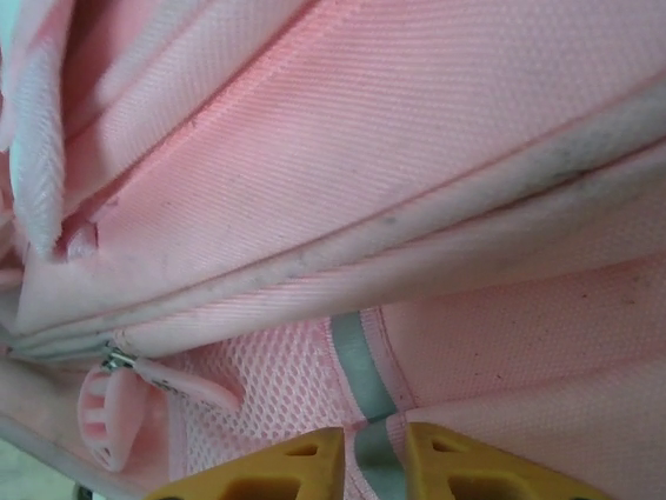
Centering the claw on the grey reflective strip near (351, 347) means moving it 0.5 cm to the left and 1.9 cm up.
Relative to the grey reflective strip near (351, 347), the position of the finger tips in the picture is lower.
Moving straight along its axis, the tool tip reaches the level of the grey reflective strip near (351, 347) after 0.8 cm.
